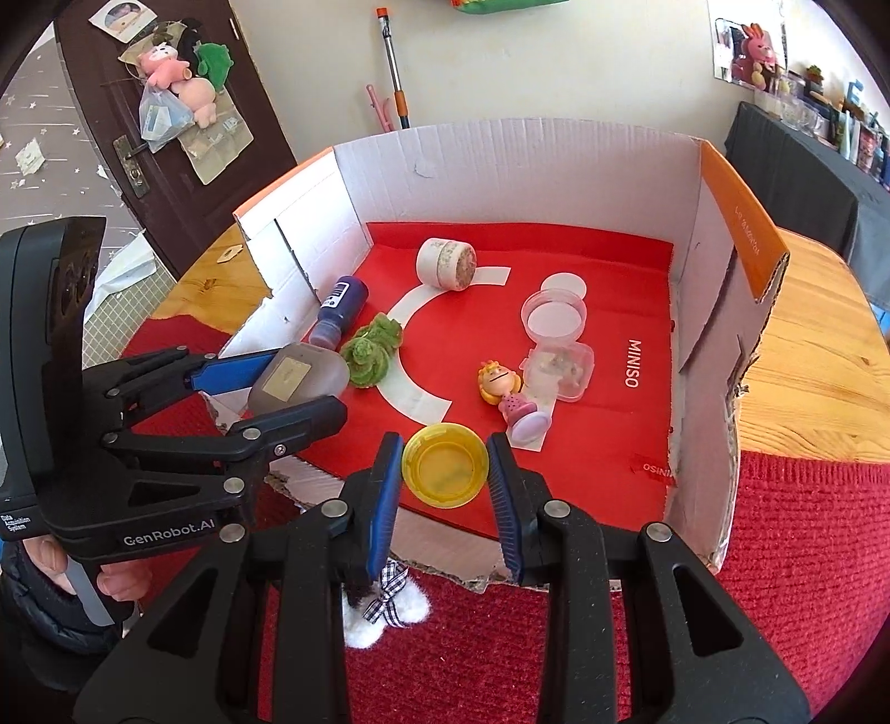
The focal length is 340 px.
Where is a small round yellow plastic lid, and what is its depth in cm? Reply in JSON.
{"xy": [445, 472], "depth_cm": 11.6}
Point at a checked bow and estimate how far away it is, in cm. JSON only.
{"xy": [387, 605], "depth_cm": 12.0}
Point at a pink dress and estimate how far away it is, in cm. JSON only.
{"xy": [509, 393], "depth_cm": 17.2}
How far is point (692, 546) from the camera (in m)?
0.083
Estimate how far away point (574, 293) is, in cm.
21.9
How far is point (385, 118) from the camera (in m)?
1.065
